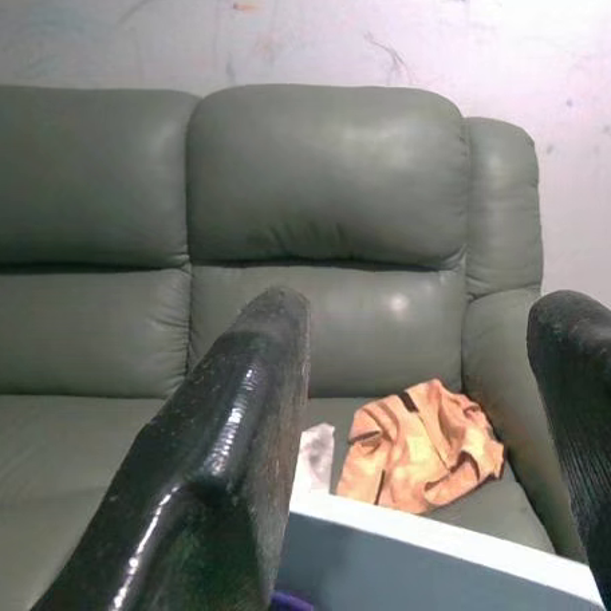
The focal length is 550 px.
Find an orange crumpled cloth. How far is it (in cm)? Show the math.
Position in the image: (422, 450)
Endpoints: (340, 479), (489, 423)
Apparent size = √((489 − 340)² + (479 − 423)²) = 159 px
Actual size ≈ 25.0 cm
Distance from the camera = focal length × actual size ÷ apparent size = 550 × 25.0 ÷ 159 = 86.5 cm
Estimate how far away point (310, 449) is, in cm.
84.0
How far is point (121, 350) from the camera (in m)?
0.97
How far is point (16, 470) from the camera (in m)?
0.82
